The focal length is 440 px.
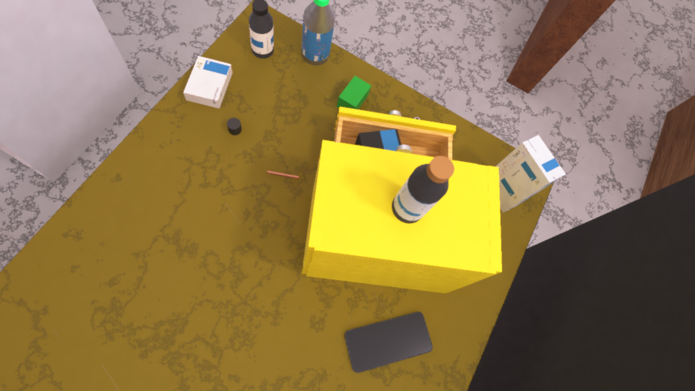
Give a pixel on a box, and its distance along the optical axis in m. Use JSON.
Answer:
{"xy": [526, 172], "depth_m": 0.793}

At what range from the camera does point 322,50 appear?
3.028ft

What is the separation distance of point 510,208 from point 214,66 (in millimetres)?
669

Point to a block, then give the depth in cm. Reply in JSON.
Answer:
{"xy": [354, 94], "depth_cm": 91.1}

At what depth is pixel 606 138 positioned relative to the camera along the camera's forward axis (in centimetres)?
208.0

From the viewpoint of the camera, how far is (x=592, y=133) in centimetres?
208.0

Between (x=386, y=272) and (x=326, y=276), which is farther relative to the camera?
(x=326, y=276)

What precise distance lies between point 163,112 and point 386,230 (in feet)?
1.770

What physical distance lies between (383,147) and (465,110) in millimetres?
1323

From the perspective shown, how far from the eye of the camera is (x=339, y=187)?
64.7cm

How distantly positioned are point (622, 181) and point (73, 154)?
2337mm

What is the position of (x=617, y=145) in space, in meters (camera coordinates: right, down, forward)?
(1.285, -0.238, 2.075)

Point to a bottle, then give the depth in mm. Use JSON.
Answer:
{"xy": [261, 29], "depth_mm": 871}

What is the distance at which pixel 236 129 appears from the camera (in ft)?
2.831

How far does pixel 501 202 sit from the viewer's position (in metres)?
0.898

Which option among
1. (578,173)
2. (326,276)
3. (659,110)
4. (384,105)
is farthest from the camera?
(659,110)

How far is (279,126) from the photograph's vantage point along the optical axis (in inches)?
35.56

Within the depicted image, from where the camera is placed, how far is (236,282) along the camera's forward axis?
783 mm

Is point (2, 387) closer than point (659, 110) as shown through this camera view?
Yes

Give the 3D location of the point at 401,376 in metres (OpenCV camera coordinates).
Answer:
(0.095, 0.319, 0.768)
